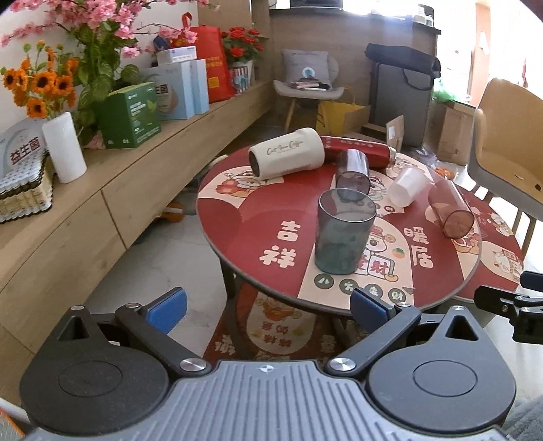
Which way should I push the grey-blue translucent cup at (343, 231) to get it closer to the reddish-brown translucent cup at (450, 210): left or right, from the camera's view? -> Right
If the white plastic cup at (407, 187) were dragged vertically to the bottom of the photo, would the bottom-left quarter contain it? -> No
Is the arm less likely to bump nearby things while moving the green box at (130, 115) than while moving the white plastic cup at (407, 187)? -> No
